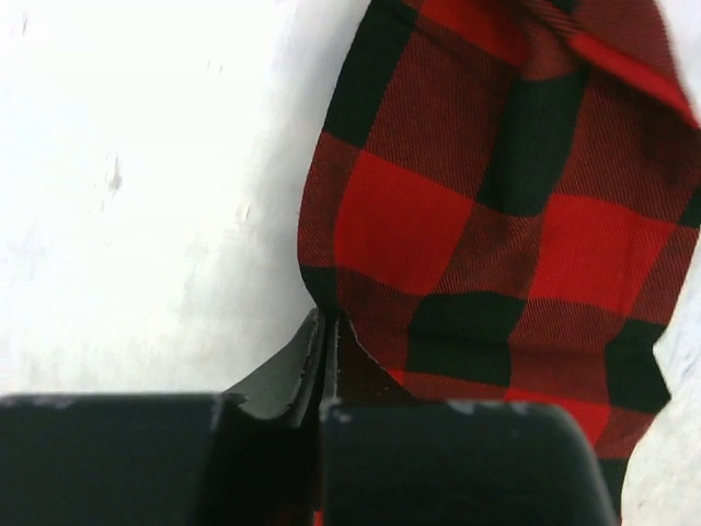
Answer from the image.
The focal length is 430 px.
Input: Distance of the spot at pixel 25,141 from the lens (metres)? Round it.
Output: 0.13 metres
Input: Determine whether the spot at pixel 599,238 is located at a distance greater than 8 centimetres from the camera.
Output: Yep
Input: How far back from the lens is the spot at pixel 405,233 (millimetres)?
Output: 140 millimetres
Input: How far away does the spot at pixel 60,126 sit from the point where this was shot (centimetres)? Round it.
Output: 13 centimetres
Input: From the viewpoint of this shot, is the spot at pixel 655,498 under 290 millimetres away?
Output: Yep
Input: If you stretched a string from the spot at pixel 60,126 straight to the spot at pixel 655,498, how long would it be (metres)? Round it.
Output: 0.29 metres
